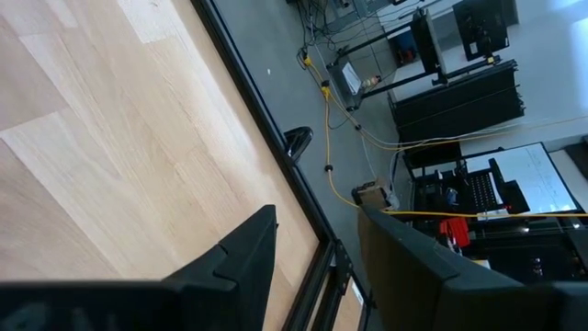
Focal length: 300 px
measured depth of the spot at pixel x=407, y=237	8 cm
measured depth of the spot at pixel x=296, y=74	233 cm
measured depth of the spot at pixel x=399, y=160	413 cm
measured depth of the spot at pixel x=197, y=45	34 cm
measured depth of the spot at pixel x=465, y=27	243 cm
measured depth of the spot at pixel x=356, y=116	325 cm
